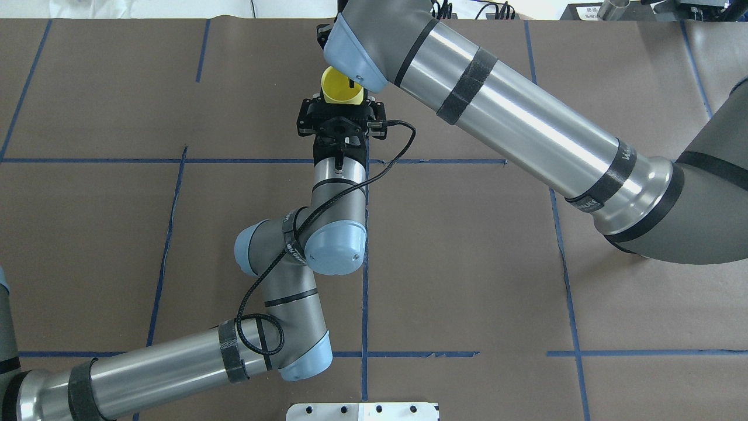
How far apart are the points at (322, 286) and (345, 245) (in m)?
0.326
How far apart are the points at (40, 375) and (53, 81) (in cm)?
78.8
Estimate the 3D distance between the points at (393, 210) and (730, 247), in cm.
56.1
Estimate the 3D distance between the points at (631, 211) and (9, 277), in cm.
104.8
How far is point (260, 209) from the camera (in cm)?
85.6
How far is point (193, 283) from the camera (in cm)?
79.8
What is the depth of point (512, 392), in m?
0.735
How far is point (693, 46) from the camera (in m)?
1.025
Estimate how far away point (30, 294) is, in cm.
78.7
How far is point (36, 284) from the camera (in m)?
0.792
